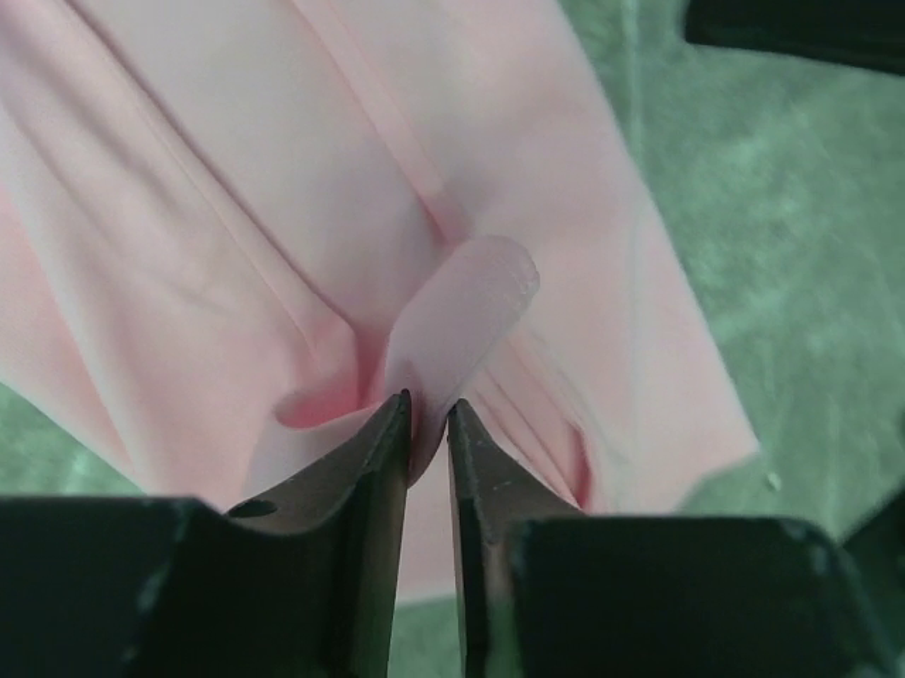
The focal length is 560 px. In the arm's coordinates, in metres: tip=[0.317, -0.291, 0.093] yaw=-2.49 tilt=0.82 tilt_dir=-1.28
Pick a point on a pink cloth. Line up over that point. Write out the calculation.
Pink cloth: at (243, 180)
Going straight down, the gripper lands at: (420, 402)
Error right in the picture ≈ -0.045 m
Error up in the picture ≈ 0.068 m
Picture right, in the arm's axes = (cos(yaw), sin(yaw)) = (cos(-2.49), sin(-2.49)) = (-0.795, -0.606)
Picture up, in the arm's axes = (-sin(yaw), cos(yaw)) = (0.606, -0.795)
Move = error right · picture right + error up · picture up = -0.045 · (-0.795, -0.606) + 0.068 · (0.606, -0.795) = (0.077, -0.027) m
Goal = tip + move = (0.317, -0.291) + (0.077, -0.027) = (0.394, -0.318) m
Length of the move = √(0.077² + (-0.027)²) = 0.082 m
Lined up before the move (within 0.02 m)? 0.082 ≥ 0.02, so no
